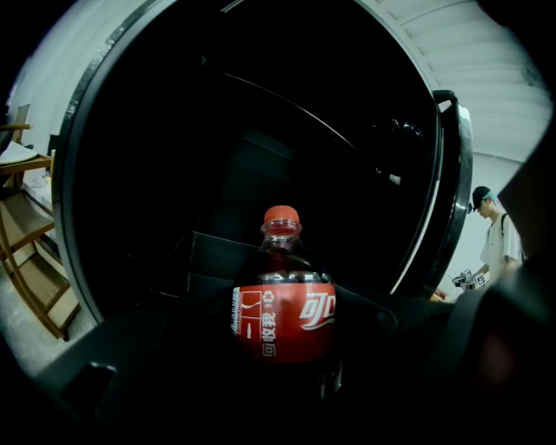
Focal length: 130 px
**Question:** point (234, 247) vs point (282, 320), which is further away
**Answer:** I'd go with point (234, 247).

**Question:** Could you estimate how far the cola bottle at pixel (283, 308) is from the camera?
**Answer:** Somewhere near 6.4 cm.

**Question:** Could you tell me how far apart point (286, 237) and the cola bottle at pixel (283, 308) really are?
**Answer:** Close to 4.8 cm.

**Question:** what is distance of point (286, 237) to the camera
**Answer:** About 9.6 cm from the camera.

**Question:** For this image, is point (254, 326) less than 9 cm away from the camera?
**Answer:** Yes

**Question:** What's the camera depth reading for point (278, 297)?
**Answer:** 6.6 cm or so.

